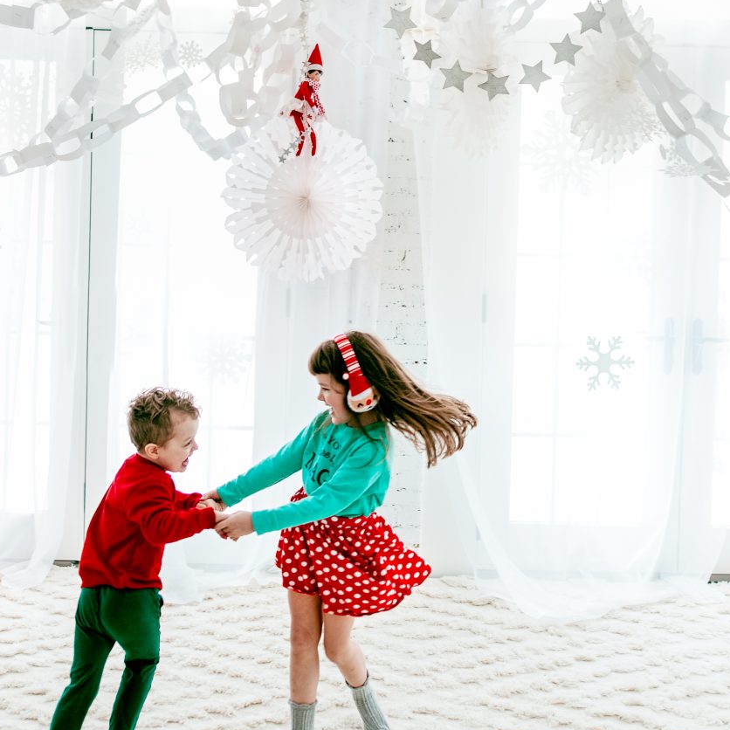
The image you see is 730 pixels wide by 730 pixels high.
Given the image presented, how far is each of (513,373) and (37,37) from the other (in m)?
1.98

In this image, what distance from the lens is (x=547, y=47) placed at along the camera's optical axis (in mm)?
3227

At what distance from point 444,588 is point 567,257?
1230 millimetres

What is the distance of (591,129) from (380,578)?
971 mm

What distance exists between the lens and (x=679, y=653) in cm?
273

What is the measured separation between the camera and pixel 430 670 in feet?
8.30

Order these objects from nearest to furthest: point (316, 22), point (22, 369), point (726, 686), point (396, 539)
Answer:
point (316, 22)
point (396, 539)
point (726, 686)
point (22, 369)

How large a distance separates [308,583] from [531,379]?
1.58m

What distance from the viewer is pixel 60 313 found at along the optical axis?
3.16m

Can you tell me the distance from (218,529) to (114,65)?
0.90 meters

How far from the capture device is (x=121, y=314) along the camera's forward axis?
320cm

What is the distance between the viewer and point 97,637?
5.82ft

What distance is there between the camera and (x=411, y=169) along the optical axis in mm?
3317

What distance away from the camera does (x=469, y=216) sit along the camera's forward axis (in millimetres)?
3248

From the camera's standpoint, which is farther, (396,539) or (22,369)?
(22,369)

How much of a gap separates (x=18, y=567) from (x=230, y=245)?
1.35m

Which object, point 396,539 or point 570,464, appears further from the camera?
point 570,464

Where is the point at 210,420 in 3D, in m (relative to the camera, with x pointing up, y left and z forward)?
(-0.20, 0.54, 3.24)

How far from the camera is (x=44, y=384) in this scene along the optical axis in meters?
3.22

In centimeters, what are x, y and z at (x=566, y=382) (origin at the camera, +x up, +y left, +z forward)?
(-6, -70, 325)

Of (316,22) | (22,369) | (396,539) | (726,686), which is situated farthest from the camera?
(22,369)

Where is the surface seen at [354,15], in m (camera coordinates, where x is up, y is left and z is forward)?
(0.87, 0.03, 2.33)

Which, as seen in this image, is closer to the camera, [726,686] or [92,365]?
[726,686]
